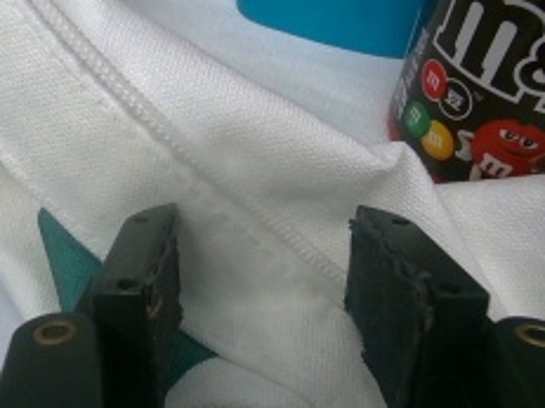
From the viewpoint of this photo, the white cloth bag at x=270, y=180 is 10.3 cm away.
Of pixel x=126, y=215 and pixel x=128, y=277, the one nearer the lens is pixel x=128, y=277.
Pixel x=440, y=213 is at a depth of 9.8 cm.
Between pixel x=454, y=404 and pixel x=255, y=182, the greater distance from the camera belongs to pixel x=255, y=182.
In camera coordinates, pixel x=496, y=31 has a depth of 10.5 cm.
